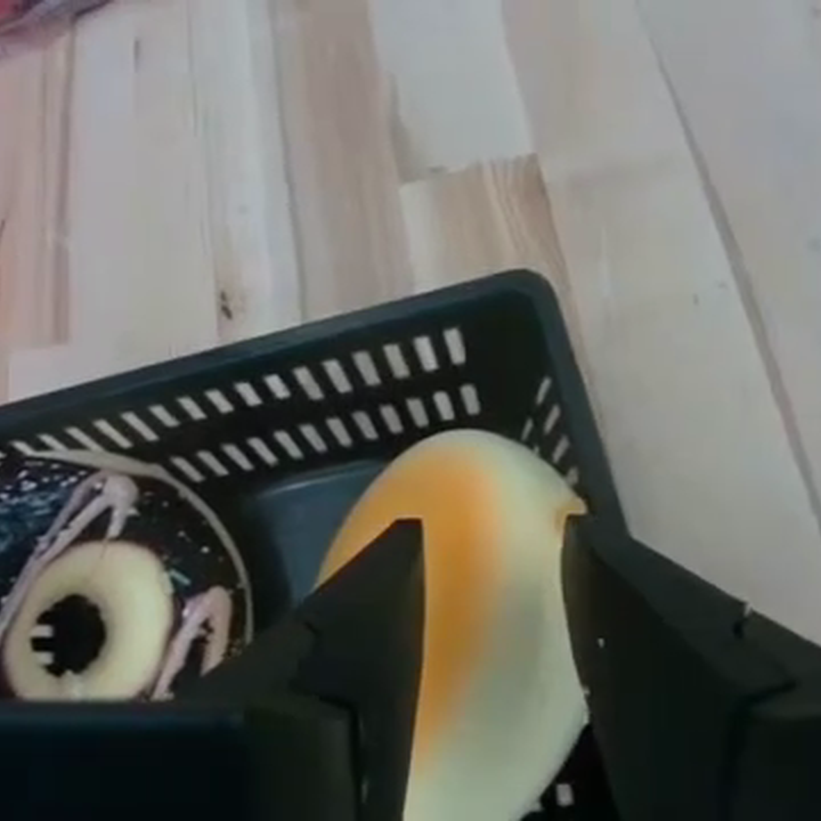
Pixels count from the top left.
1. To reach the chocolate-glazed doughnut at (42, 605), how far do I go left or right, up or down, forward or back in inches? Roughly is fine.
left 3 inches, down 1 inch and forward 1 inch
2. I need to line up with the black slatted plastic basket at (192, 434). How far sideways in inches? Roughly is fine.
left 3 inches
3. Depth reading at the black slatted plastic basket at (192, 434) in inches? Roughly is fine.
7 inches
